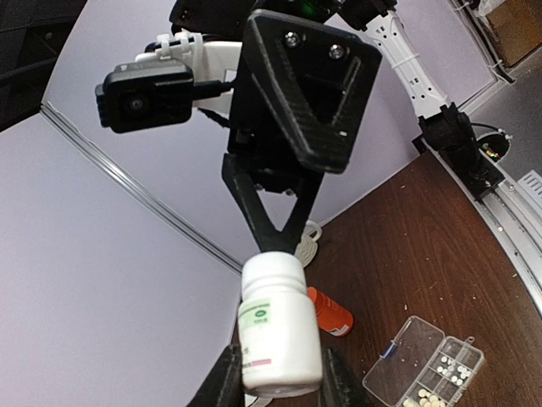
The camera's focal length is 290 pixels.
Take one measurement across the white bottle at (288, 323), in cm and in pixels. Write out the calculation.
True size ≈ 2.7 cm
Endpoints: (238, 328), (317, 321)
Apparent size = √((317 − 238)² + (328 − 321)²) = 79 px
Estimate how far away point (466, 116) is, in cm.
40.4
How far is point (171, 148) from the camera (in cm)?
78.4
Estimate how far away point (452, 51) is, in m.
0.537
